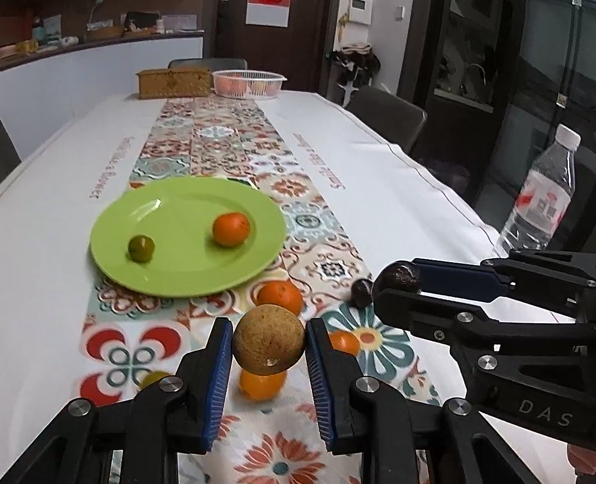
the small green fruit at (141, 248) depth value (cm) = 27.6
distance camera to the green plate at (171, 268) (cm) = 28.8
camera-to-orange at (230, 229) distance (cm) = 30.9
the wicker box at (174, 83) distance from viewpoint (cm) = 89.7
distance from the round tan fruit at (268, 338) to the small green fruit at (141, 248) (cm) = 22.1
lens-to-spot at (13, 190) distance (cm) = 36.9
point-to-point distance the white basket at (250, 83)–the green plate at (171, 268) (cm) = 86.2
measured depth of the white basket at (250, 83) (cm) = 94.0
